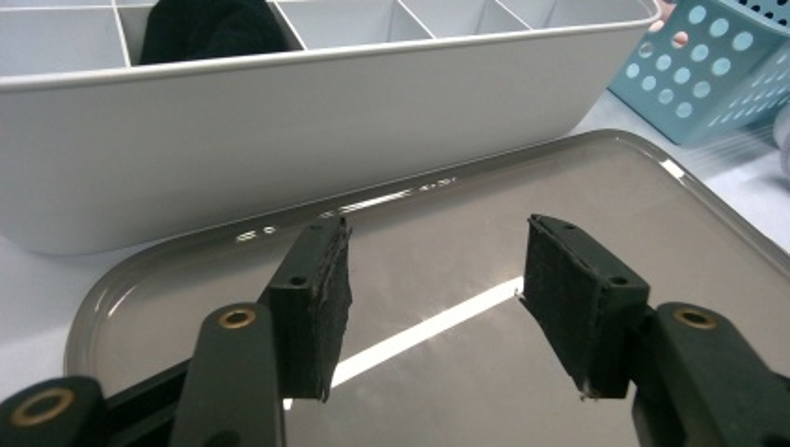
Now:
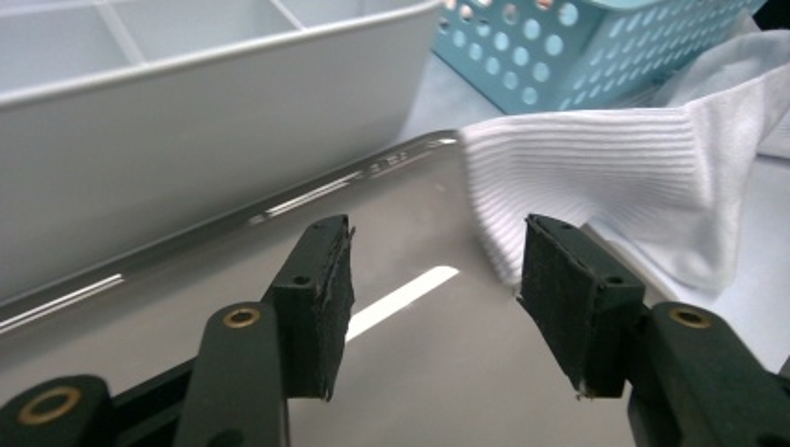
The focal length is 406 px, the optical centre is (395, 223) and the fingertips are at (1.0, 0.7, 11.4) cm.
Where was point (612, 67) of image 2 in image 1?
[762, 93]
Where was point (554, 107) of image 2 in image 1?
[705, 121]
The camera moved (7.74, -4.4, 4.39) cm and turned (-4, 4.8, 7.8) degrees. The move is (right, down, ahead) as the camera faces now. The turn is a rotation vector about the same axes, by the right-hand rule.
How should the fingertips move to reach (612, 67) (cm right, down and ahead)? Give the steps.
Same point in image 1: (762, 93)
Lens distortion: small
With the camera's turn undone = (762, 93) rotated by (4, -4.8, -7.8) degrees = (692, 26)
Shift in x = 692 - 612 = 80 px
Pixels from centre = 692 - 395 = 297 px
Depth = (focal length · move right - pixels from centre · move ahead) / shift = (406 · 7.74 - 297 · 4.39) / 80 = (3142.44 - 1303.83) / 80 = 1838.61 / 80 = 23.0 cm
Right of the camera = (x - centre x) · depth / focal length = (612 - 395) · 23.0 / 406 = 12.3 cm
Down from the camera = (y - centre y) · depth / focal length = (67 - 223) · 23.0 / 406 = -8.8 cm
Offset = (right, down, depth) - fingertips = (12.3, -8.8, 23.0) - (1.0, 0.7, 11.4) = (11.3, -9.5, 11.6) cm
Would closing now pinch that exact spot? no
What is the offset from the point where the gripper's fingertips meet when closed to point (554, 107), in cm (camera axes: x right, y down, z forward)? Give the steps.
Same point in image 1: (705, 121)
Lens distortion: small
With the camera's turn undone = (705, 121) rotated by (4, -4.8, -7.8) degrees = (643, 59)
Shift in x = 643 - 554 = 89 px
Pixels from centre = 643 - 395 = 248 px
Depth = (focal length · move right - pixels from centre · move ahead) / shift = (406 · 7.74 - 248 · 4.39) / 89 = (3142.44 - 1088.72) / 89 = 2053.72 / 89 = 23.1 cm
Right of the camera = (x - centre x) · depth / focal length = (554 - 395) · 23.1 / 406 = 9.0 cm
Down from the camera = (y - centre y) · depth / focal length = (107 - 223) · 23.1 / 406 = -6.6 cm
Offset = (right, down, depth) - fingertips = (9.0, -6.6, 23.1) - (1.0, 0.7, 11.4) = (8.0, -7.3, 11.7) cm
Would closing now pinch that exact spot? no
